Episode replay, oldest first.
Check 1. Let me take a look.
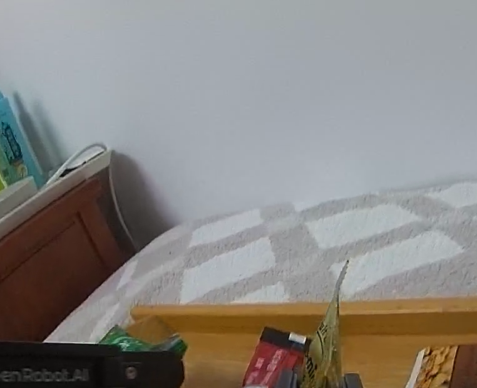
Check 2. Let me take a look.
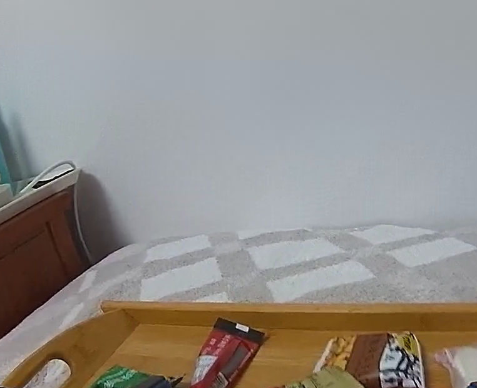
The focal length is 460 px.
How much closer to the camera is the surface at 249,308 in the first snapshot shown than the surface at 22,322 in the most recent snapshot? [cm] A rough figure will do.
25

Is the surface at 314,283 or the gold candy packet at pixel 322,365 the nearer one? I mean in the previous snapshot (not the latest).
gold candy packet at pixel 322,365

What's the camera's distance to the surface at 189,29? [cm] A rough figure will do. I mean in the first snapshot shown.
56

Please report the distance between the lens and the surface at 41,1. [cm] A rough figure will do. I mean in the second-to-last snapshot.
66

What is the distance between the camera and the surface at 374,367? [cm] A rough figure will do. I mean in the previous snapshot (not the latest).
22

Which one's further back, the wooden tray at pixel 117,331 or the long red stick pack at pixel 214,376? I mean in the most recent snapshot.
wooden tray

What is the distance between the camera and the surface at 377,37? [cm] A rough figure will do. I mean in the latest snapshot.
52

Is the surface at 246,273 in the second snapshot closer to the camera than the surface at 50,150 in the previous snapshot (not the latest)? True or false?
True

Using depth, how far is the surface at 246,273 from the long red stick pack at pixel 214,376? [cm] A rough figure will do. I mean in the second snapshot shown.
21

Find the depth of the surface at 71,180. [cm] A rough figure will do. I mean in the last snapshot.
73

